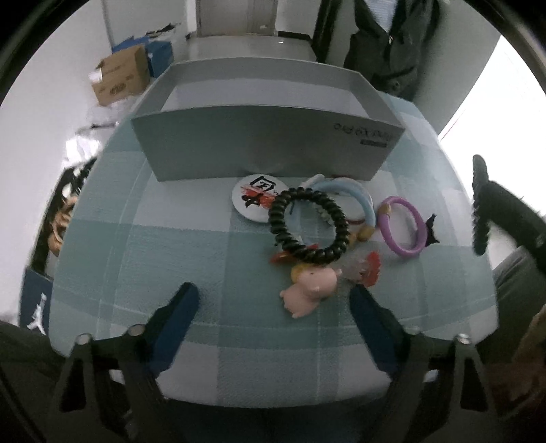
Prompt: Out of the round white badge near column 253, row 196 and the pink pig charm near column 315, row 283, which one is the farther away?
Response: The round white badge sits farther back.

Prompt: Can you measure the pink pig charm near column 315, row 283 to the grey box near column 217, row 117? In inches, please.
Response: 4.1 in

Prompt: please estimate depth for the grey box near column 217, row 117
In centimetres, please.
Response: It's about 10.2 cm away.

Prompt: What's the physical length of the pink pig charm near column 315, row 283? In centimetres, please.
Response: 3.3 cm.

